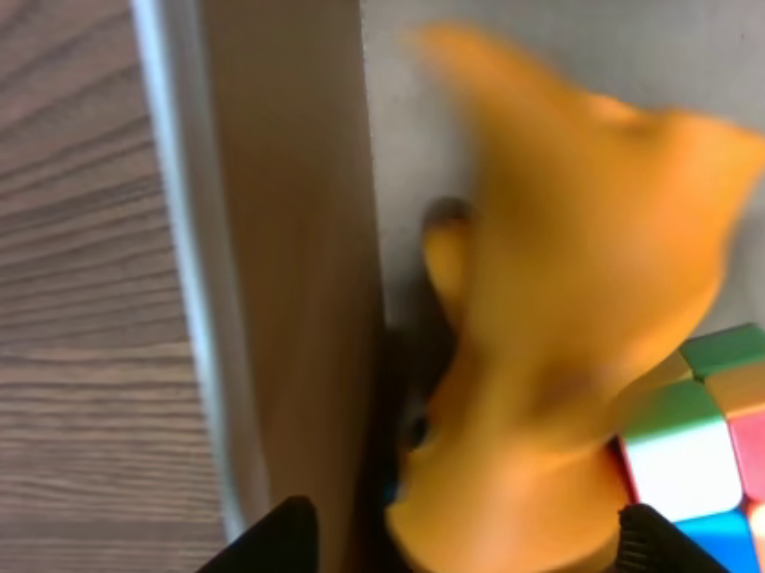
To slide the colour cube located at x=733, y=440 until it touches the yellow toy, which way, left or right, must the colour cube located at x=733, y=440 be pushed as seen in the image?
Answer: left
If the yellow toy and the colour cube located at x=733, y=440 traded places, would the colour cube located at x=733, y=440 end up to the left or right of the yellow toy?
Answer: left
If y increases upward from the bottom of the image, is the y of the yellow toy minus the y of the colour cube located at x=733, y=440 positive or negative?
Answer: positive
